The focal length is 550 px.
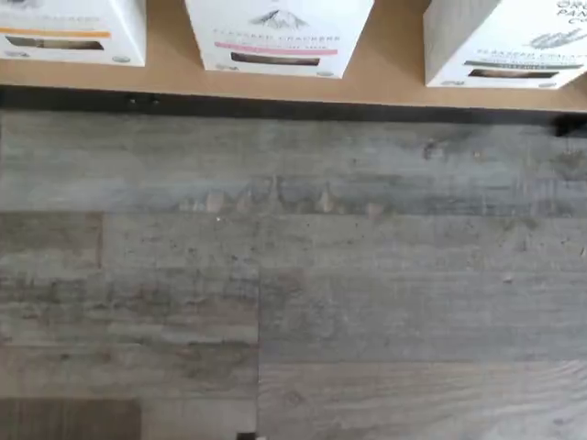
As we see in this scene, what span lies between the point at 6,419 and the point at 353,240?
1.192ft

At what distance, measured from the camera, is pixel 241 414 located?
525mm

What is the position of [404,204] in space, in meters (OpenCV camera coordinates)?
(0.103, -0.025, 0.555)

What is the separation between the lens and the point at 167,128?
1.782 ft

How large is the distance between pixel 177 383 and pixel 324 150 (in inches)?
10.47

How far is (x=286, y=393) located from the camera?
52.9 cm

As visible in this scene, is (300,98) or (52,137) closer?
(300,98)

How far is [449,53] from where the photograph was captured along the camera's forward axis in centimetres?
42.4

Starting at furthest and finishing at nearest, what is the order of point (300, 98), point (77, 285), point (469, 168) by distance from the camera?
point (469, 168) > point (77, 285) > point (300, 98)

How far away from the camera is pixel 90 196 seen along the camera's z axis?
0.53 metres

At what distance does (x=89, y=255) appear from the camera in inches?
20.74

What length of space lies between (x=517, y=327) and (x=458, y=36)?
0.30m

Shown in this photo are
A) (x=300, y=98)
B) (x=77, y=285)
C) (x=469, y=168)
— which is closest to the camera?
(x=300, y=98)

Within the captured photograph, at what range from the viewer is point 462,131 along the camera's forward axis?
56.7 centimetres

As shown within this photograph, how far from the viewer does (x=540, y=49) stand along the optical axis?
0.40 m

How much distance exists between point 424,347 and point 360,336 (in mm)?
63

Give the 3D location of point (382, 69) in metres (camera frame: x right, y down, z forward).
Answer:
(0.072, -0.143, 0.493)

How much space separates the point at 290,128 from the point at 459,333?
0.864ft

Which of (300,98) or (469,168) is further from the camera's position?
(469,168)

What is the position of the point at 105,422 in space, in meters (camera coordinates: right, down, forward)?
(-0.181, 0.178, 0.516)

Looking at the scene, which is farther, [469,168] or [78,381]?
[469,168]

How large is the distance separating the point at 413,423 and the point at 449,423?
0.04 meters

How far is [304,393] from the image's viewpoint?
0.53 metres
